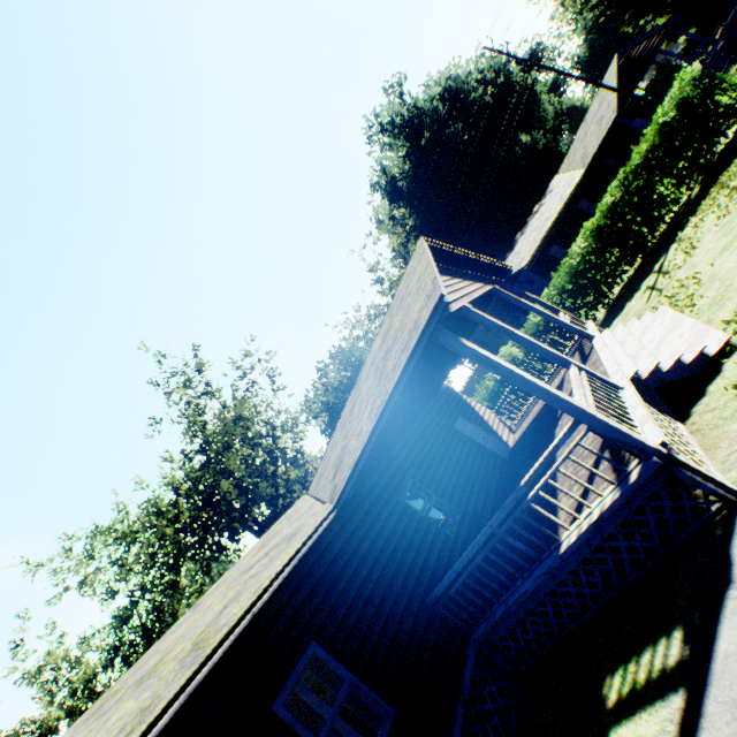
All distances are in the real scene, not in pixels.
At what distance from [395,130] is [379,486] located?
47.3m

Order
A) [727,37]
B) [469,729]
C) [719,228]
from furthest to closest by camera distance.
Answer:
1. [727,37]
2. [719,228]
3. [469,729]

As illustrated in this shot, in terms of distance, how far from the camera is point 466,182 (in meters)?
44.6

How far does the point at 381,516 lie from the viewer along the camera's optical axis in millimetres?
8734

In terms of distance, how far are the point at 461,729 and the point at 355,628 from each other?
2082 millimetres

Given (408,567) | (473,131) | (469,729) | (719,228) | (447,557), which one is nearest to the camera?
(469,729)

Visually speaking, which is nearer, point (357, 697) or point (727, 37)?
point (357, 697)

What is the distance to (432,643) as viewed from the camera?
21.9ft

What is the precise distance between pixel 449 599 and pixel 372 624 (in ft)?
6.23

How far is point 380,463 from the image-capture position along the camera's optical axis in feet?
33.9

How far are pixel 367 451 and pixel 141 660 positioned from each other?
7.97 metres

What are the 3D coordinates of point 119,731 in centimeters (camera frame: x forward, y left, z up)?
(425, 287, -419)

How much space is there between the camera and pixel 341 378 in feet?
212

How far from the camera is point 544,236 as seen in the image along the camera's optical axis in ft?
88.4

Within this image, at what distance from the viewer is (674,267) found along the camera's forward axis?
1172 centimetres

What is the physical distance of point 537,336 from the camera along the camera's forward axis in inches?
703

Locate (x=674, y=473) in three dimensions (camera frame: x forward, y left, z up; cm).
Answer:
(483, -401, -138)

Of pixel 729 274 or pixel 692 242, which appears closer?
pixel 729 274

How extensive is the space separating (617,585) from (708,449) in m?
2.50

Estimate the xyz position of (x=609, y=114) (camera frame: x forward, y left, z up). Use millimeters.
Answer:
(25406, -16633, 17506)

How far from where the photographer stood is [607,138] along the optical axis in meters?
30.8

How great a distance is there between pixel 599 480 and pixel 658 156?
15060mm

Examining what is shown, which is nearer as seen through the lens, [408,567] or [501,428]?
[408,567]
